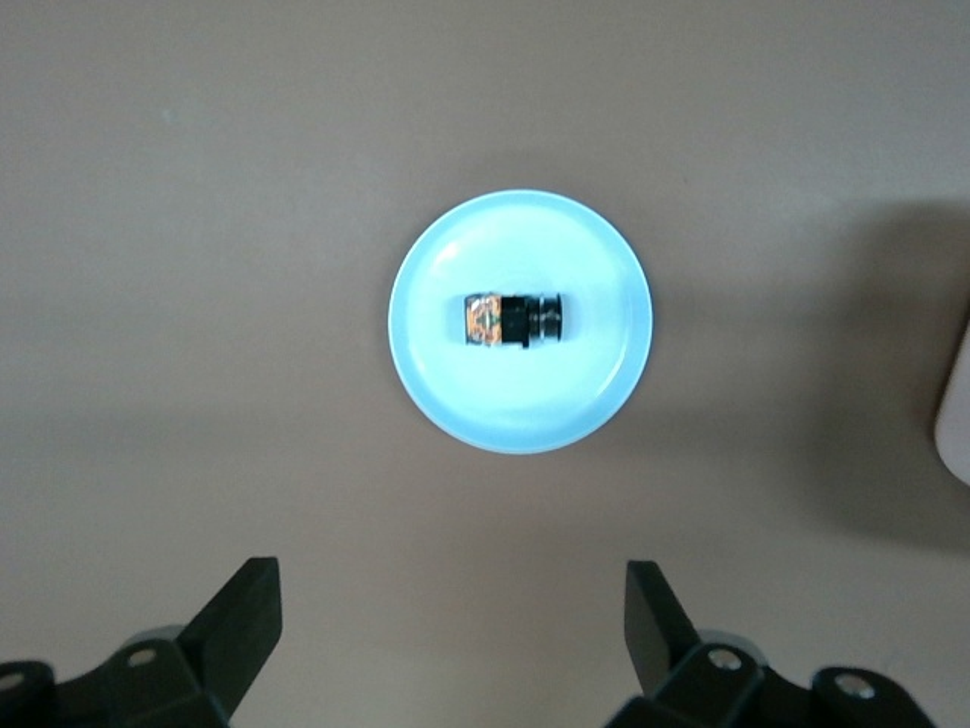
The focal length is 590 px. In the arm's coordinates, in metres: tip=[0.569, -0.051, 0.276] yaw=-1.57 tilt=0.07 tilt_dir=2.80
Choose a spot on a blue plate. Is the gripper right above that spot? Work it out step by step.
Blue plate: at (441, 384)
Spot straight below the gripper: (484, 397)
Offset right in the image ≈ -0.032 m
Offset up in the image ≈ 0.010 m
Image right, in the arm's axes = (cos(yaw), sin(yaw)) = (cos(-1.57), sin(-1.57)) = (0.001, -1.000)
Image up, in the arm's axes = (-sin(yaw), cos(yaw)) = (1.000, 0.001)
Move = offset right * image right + offset up * image up = -0.032 * (0.001, -1.000) + 0.010 * (1.000, 0.001) = (0.010, 0.032) m
Target = tip + move = (0.569, -0.051) + (0.010, 0.032) = (0.579, -0.019) m
Distance to move = sqrt(0.010^2 + 0.032^2) = 0.034 m
Lined up (within 0.02 m)? 0.034 >= 0.02, so no
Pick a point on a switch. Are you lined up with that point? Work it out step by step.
Switch: at (513, 322)
Spot straight below the gripper: (484, 397)
Offset right in the image ≈ 0.021 m
Offset up in the image ≈ 0.058 m
Image right, in the arm's axes = (cos(yaw), sin(yaw)) = (cos(-1.57), sin(-1.57)) = (0.001, -1.000)
Image up, in the arm's axes = (-sin(yaw), cos(yaw)) = (1.000, 0.001)
Move = offset right * image right + offset up * image up = 0.021 * (0.001, -1.000) + 0.058 * (1.000, 0.001) = (0.058, -0.021) m
Target = tip + move = (0.569, -0.051) + (0.058, -0.021) = (0.627, -0.072) m
Distance to move = sqrt(0.058^2 + (-0.021)^2) = 0.062 m
Lined up (within 0.02 m)? 0.062 >= 0.02, so no
